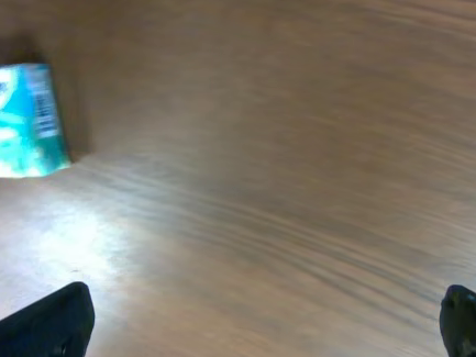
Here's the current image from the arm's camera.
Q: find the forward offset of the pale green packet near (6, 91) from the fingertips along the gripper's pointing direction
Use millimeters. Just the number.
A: 161
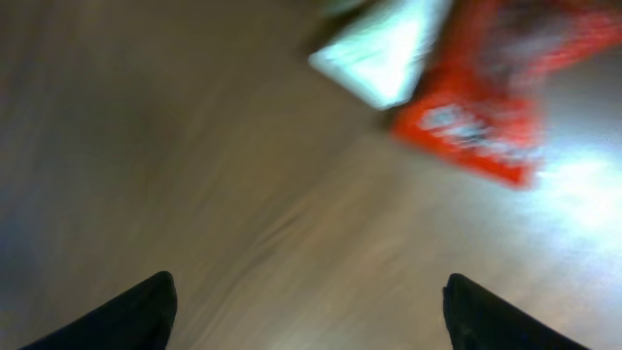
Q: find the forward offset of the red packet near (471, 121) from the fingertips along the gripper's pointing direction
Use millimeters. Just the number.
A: 181
